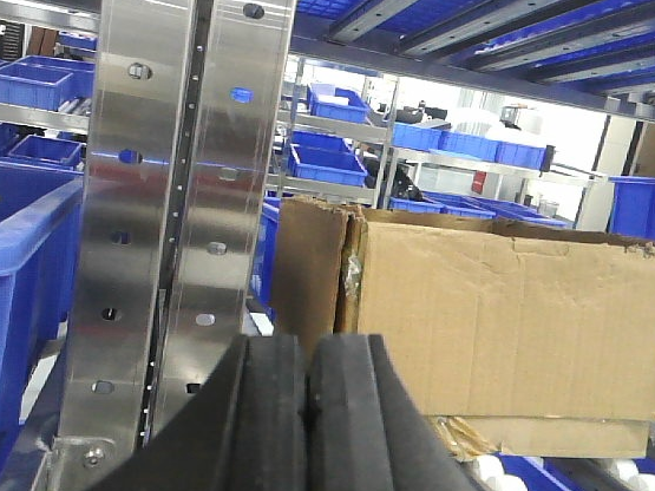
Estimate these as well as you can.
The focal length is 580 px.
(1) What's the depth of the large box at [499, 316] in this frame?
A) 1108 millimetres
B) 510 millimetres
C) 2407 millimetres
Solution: B
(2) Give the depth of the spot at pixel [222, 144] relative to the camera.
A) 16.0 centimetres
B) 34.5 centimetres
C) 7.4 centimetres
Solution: B
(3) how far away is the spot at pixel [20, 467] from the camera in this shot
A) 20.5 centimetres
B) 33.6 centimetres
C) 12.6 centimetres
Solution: B
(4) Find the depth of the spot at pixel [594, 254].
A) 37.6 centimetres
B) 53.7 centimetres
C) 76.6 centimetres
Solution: B
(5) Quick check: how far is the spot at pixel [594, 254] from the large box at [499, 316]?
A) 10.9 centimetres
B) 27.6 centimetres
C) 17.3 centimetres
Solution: A
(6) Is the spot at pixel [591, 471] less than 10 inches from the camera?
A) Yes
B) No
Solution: B
